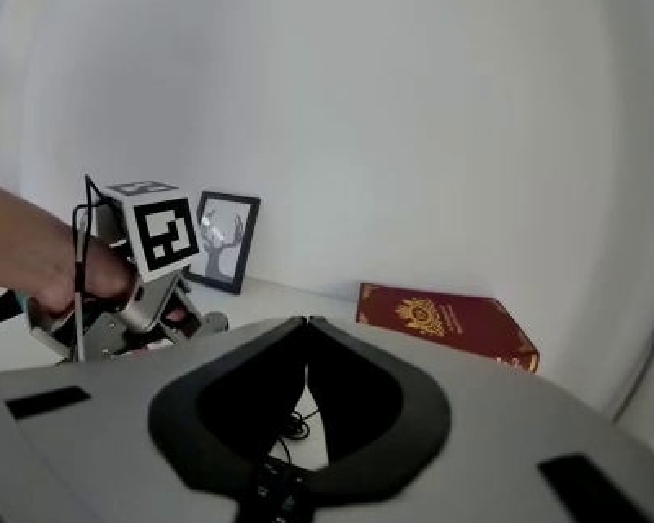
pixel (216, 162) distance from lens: 49.3 cm.
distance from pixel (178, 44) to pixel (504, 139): 79.0 cm.
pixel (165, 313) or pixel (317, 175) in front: Pixel (165, 313).
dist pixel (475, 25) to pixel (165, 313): 63.2 cm.
